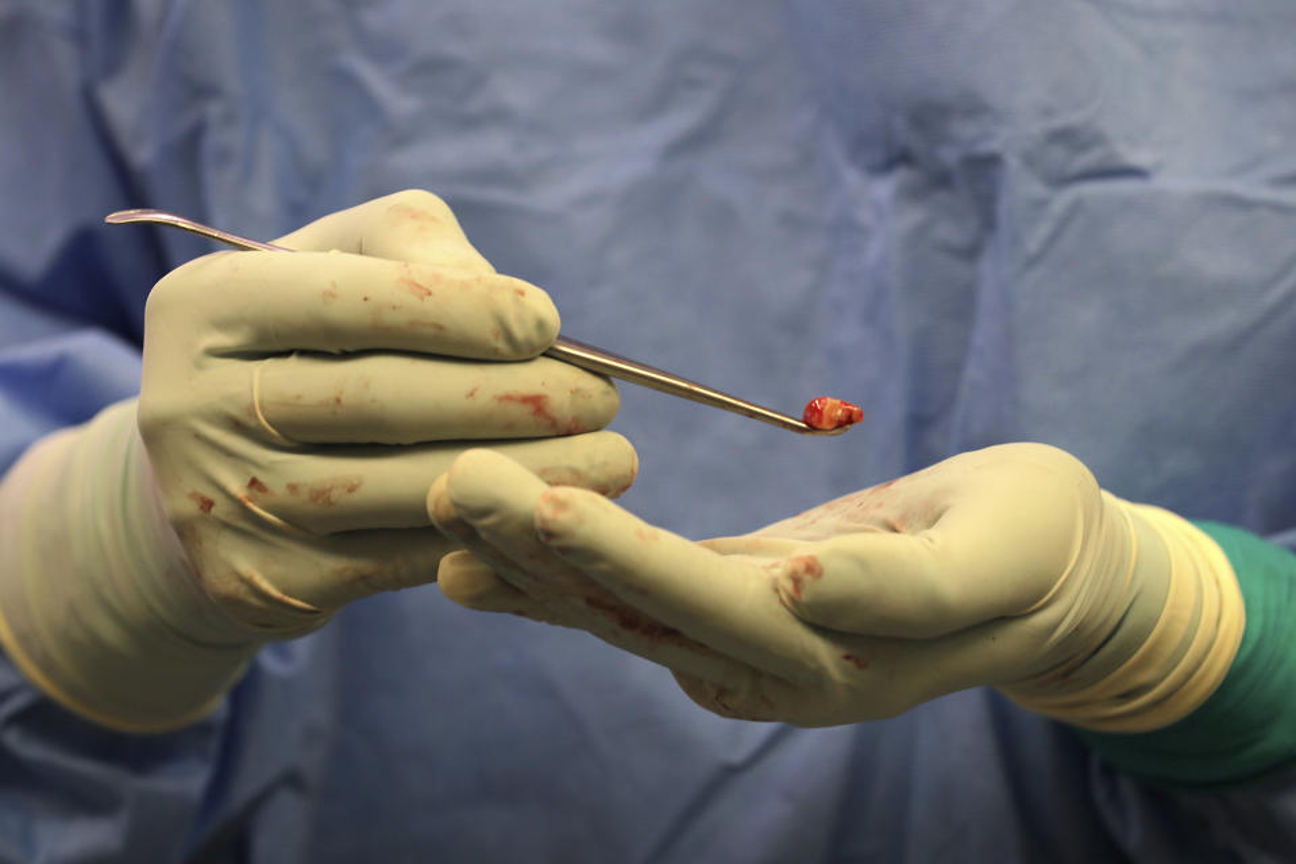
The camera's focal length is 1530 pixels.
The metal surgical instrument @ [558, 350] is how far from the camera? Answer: Close to 0.361 m.
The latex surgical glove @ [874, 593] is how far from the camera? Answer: Close to 0.321 m.
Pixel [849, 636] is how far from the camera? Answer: Close to 0.338 m.
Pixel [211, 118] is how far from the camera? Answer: Close to 0.471 m.
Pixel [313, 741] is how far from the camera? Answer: Close to 0.461 m.
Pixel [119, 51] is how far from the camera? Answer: Close to 0.478 m.
